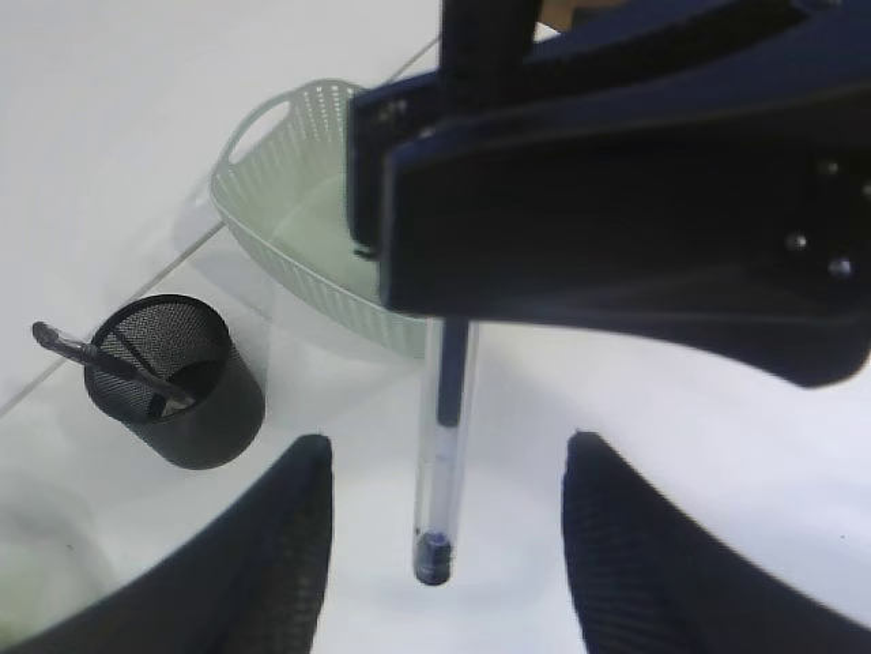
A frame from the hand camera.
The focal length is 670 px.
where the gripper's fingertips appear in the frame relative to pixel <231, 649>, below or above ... above
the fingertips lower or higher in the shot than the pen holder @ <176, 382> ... lower
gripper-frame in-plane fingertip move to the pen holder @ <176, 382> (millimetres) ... 191 to the left and 152 down
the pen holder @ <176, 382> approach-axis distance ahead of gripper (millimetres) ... 328
